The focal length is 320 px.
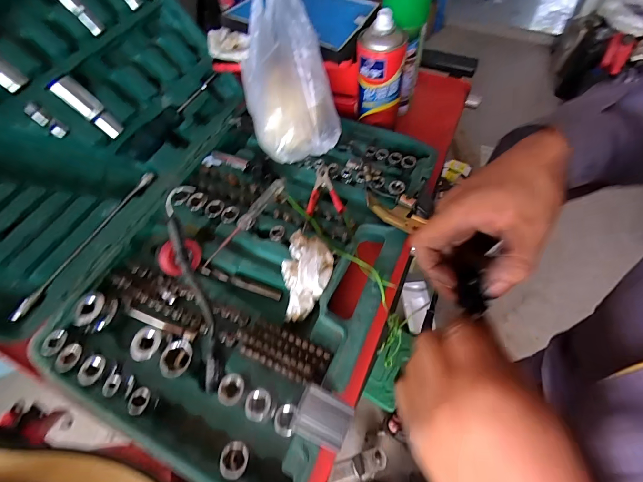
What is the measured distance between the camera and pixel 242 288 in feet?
1.28

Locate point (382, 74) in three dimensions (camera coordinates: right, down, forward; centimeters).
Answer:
(8.2, -22.1, 41.5)

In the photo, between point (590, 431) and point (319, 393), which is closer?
point (590, 431)

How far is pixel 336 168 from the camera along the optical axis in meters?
0.45

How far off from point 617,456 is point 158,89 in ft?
1.91

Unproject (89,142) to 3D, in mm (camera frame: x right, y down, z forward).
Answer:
(-281, -121, 398)

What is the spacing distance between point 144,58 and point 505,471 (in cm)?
56.7

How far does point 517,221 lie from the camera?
0.22 meters

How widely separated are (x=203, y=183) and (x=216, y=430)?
0.30 m

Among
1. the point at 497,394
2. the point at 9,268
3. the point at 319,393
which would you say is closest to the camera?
the point at 497,394

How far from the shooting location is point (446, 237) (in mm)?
235

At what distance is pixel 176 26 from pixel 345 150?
309 millimetres

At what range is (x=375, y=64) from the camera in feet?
1.33

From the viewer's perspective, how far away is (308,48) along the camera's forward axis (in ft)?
1.12

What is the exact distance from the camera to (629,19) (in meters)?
1.76

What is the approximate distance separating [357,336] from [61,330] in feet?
1.04

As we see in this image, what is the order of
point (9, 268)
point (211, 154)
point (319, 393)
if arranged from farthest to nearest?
point (211, 154) → point (9, 268) → point (319, 393)

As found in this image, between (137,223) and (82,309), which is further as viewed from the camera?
(137,223)

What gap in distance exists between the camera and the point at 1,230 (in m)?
0.36

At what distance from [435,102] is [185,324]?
527 mm

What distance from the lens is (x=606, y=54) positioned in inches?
70.16

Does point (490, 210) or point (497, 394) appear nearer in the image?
point (497, 394)

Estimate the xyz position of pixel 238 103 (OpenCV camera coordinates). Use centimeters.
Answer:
(-13.3, -22.3, 51.8)
